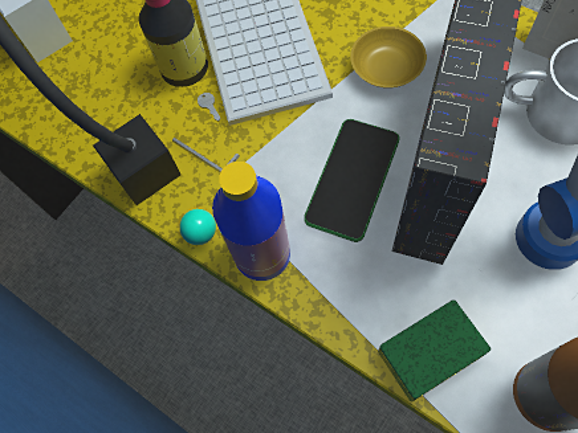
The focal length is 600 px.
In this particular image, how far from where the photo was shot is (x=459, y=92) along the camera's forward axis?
19.16 inches

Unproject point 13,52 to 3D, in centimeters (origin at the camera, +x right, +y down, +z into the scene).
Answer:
(-21.9, -13.1, 46.5)

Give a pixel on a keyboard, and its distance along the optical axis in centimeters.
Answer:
(251, 12), 76.8 centimeters

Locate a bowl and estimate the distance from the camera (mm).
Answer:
[389,57], 739 mm

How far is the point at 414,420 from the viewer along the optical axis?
1253 mm

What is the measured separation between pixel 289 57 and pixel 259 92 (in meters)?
0.060

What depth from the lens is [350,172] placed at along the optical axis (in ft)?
2.223

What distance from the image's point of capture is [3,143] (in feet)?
3.898

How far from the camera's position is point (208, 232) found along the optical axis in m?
0.642

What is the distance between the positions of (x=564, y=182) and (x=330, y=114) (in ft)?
0.912

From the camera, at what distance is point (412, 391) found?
0.565 meters

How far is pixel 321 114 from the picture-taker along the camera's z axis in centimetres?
71.9

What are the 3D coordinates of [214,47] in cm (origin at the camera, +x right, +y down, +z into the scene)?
(-9.5, -21.6, 75.1)

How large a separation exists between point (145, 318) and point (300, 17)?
85.2cm

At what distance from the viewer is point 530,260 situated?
0.628m
